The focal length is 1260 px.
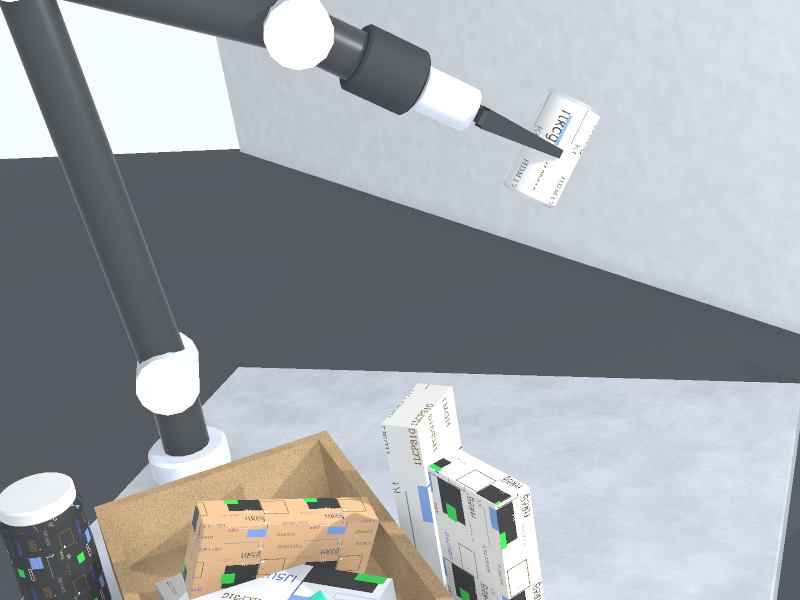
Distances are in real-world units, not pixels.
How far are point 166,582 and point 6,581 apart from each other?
6.488 feet

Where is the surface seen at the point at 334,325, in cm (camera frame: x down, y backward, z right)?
(8.3, -410.0, -21.3)

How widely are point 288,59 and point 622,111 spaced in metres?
2.68

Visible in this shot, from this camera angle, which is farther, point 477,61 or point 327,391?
point 477,61

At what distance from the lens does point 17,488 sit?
1.24 metres

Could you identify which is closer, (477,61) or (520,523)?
(520,523)

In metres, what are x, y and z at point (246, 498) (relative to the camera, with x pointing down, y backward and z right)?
(0.215, -1.370, -0.166)

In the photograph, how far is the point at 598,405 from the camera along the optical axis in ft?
4.93

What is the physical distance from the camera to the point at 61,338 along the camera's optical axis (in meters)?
4.35

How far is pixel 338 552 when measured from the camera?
1.19m

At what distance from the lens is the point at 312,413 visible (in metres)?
1.60

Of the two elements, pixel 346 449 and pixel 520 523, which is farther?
pixel 346 449

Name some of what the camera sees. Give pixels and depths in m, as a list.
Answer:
- box (275, 539): 1.158 m
- can (564, 133): 1.396 m

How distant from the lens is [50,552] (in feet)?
3.95

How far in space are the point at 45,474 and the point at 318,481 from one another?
300 millimetres

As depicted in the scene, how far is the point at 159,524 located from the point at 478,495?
432 millimetres

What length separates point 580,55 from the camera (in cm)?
389.1

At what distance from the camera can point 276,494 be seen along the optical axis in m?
1.38
